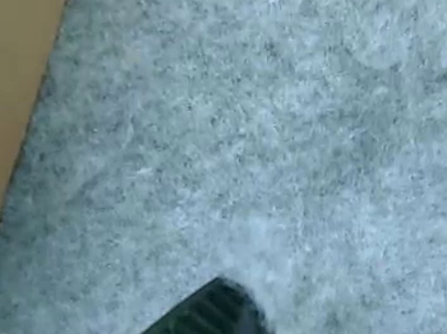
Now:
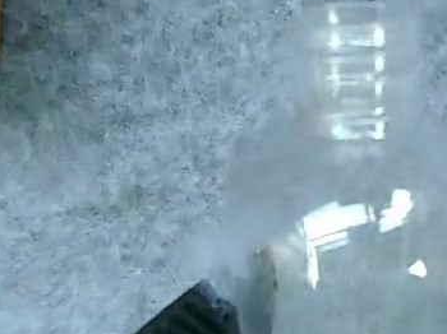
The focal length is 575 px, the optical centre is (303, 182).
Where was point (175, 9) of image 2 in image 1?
[145, 307]
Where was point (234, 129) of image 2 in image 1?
out of view
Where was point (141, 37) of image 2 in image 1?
[106, 330]
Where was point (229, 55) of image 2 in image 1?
out of view
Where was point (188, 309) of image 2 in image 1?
on the gripper
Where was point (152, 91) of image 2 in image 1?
out of view
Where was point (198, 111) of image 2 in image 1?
out of view
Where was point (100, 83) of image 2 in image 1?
out of view
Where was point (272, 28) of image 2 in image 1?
out of view
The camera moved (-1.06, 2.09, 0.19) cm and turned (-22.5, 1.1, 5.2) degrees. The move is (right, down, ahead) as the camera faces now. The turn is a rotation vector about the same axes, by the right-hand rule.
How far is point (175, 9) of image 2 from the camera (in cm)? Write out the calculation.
Match in image 1: (145, 307)
Lens distortion: small
Without the rotation = (145, 307) rotated by (22.5, -1.1, -5.2) degrees = (137, 93)
Disparity in y = 93 − 9 = 84 px
Pixels from centre = 93 − 182 = -89 px
Depth = (focal length × move down − pixels from centre × move ahead) / disparity = (575 × 2.09 − (-89) × 0.19) / 84 = (1201.75 − (-16.91)) / 84 = 1218.66 / 84 = 14.5 cm
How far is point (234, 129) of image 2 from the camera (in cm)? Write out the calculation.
Match in image 1: out of view, so can't triangulate
Depth ≈ 16.2 cm
